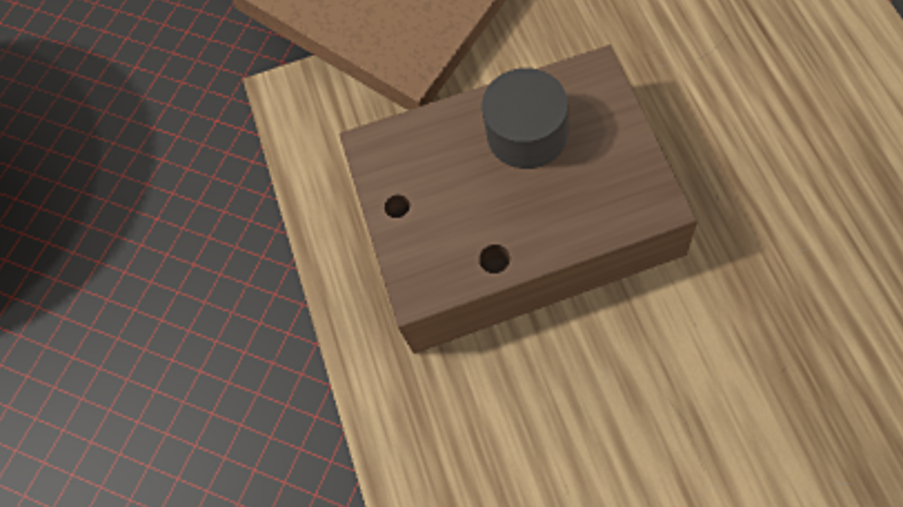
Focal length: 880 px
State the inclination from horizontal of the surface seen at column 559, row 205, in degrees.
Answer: about 0 deg
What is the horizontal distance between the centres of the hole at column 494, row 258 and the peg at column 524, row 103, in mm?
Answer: about 55mm
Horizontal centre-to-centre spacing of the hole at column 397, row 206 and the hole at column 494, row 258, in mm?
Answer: about 44mm
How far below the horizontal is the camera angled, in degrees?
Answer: about 67 deg
